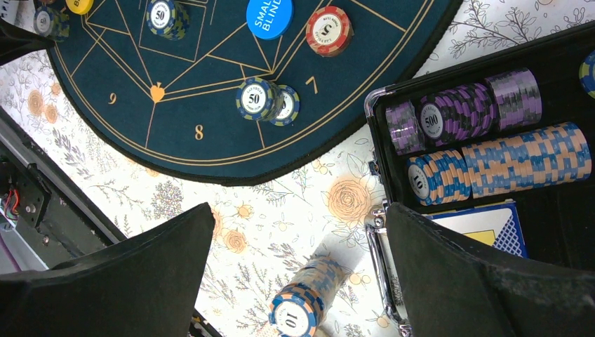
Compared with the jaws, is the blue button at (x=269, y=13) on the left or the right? left
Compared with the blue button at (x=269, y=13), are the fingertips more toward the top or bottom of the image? bottom
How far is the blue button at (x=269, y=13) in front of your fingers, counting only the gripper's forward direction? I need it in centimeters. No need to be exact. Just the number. 22
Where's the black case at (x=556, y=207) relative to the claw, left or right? right
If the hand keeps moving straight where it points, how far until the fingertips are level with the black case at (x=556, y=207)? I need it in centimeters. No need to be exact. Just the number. 4
